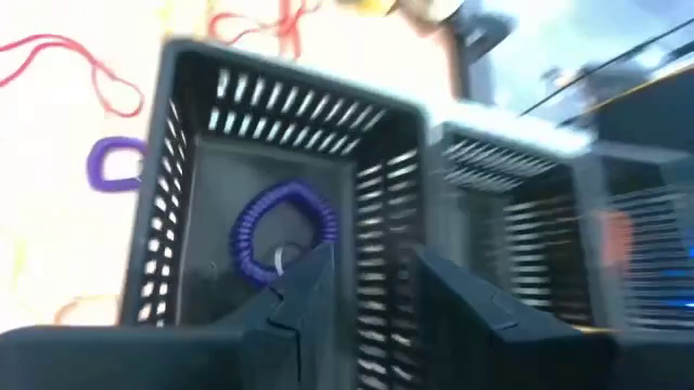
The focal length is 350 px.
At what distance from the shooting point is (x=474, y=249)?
0.227 meters

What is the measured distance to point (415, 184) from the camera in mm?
157

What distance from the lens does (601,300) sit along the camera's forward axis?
186 millimetres

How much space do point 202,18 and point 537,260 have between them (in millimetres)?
358

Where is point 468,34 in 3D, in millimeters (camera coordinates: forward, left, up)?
(493, -176, 230)

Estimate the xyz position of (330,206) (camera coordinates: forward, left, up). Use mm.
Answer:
(180, 7, -5)

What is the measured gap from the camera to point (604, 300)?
184 millimetres

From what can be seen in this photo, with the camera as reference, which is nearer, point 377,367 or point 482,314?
point 482,314

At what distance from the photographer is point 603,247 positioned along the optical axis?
0.633ft

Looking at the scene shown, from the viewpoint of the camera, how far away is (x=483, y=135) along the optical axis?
17.6cm

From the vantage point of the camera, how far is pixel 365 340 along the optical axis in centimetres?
16.9

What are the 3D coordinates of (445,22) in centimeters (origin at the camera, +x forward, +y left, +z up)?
(48.6, -14.1, 24.3)

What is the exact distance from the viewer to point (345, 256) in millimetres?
186

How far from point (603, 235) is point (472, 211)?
0.072 metres

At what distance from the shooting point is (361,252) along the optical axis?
184 millimetres

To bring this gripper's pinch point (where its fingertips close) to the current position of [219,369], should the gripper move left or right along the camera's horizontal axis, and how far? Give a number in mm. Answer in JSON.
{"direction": "left", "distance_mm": 23}

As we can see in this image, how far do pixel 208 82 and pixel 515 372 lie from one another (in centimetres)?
13.3

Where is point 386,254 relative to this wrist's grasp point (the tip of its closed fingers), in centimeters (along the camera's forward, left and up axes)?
(6.0, -1.0, -0.9)

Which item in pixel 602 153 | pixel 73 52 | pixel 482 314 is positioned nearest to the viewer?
pixel 482 314

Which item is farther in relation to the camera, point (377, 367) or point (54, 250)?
point (54, 250)

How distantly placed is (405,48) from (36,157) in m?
0.396

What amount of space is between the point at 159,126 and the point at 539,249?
218 millimetres

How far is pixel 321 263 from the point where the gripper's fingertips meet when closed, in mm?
26

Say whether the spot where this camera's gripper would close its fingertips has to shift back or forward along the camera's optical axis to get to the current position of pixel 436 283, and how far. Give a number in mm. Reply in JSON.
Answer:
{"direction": "back", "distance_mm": 25}

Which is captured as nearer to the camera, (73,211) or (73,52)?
(73,211)

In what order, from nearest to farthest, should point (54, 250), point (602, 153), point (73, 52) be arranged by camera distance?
point (602, 153), point (54, 250), point (73, 52)

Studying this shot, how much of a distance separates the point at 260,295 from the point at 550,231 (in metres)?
0.204
